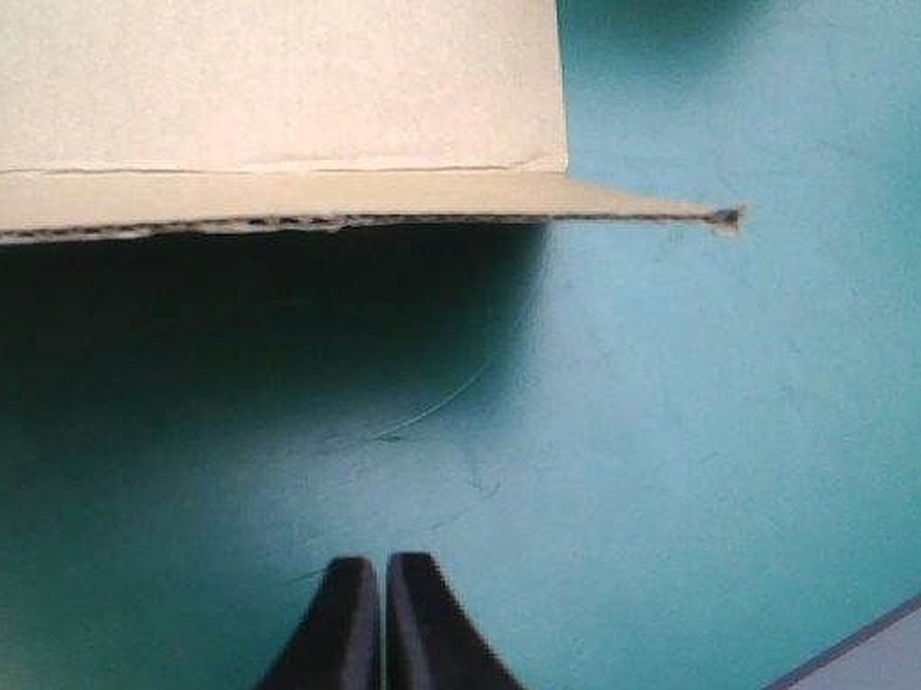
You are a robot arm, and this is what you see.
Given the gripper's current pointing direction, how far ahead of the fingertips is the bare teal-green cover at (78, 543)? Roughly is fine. 7 cm
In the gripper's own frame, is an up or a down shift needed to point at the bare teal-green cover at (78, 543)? Down
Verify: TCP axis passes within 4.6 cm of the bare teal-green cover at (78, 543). No
